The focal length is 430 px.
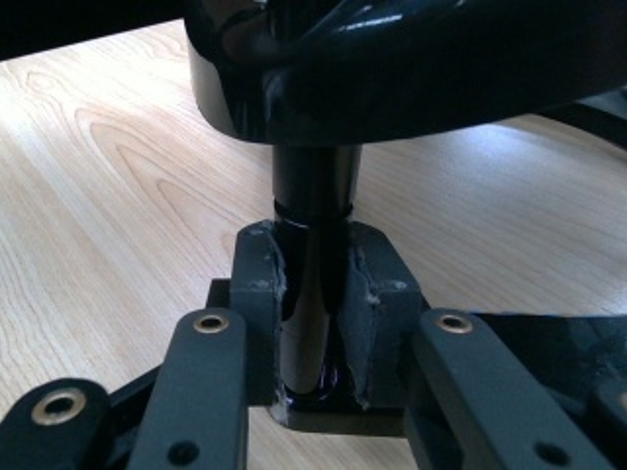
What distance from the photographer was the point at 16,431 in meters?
0.050

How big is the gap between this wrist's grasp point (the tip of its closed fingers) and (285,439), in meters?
0.049

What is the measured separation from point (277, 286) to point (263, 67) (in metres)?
0.038

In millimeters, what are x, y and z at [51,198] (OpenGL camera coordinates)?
(-133, 19, -205)

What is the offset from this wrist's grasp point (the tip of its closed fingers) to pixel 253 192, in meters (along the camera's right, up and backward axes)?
(-0.029, 0.028, -0.101)

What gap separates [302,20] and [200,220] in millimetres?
147

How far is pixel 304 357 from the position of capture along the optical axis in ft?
0.319

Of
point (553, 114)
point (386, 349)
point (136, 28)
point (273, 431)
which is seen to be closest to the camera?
point (386, 349)

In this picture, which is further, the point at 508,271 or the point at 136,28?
the point at 136,28

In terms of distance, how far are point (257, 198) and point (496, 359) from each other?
159 millimetres

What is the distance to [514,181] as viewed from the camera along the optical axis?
0.232m

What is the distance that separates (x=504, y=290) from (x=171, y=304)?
0.130 meters

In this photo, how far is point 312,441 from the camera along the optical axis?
0.370 feet

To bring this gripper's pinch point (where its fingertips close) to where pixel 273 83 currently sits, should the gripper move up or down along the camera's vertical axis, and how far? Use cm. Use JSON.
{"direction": "up", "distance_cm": 3.0}

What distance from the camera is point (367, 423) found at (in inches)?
3.80

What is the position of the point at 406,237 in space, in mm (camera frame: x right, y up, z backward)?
(41, -1, -195)

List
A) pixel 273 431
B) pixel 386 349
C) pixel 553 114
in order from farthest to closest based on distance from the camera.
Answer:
1. pixel 553 114
2. pixel 273 431
3. pixel 386 349

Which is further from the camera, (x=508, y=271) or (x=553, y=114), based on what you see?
(x=553, y=114)

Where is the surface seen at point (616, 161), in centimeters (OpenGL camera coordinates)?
(16.5, 4.0, -24.9)

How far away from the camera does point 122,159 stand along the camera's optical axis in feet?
0.765

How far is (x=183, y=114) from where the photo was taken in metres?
0.276

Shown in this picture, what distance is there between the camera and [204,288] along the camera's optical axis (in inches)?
6.52

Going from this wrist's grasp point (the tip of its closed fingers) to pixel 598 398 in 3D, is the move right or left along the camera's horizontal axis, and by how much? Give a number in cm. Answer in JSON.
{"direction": "right", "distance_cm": 3.9}

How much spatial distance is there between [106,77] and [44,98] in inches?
2.04

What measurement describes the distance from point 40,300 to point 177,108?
0.168 metres

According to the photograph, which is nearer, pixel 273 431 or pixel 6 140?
pixel 273 431

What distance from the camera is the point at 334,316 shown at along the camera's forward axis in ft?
0.322
